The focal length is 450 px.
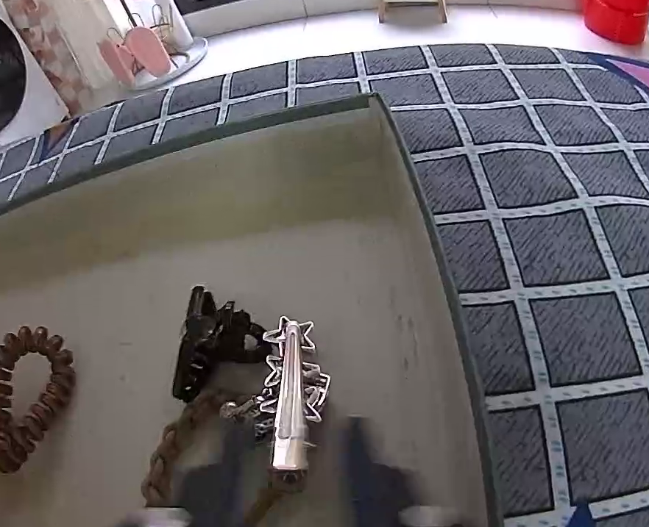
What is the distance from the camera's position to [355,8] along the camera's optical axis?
162.1 centimetres

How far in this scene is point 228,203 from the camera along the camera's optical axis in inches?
7.74

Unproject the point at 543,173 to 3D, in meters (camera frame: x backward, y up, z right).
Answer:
(-0.183, 0.043, 0.098)

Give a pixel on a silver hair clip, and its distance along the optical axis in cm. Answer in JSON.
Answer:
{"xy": [292, 398], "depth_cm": 12.8}

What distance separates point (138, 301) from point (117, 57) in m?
1.643

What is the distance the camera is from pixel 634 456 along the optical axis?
0.109 metres

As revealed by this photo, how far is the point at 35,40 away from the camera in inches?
51.65

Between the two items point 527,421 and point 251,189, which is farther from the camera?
point 251,189

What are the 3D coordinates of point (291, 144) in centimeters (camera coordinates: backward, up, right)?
(-18.9, 5.1, -1.4)

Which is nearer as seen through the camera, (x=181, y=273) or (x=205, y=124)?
(x=181, y=273)

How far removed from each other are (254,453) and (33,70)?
1.807 m

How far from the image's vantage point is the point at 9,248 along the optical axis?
0.686 ft

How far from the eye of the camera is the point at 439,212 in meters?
0.182

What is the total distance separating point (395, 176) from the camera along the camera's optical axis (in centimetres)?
17.0

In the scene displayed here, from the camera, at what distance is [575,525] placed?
0.101 metres

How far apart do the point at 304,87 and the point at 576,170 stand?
0.522ft

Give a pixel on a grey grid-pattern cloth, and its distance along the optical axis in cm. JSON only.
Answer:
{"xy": [633, 332], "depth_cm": 13.3}

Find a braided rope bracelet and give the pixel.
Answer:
(171, 449)

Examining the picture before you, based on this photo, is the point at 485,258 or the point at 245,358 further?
the point at 485,258

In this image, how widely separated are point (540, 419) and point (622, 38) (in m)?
1.754
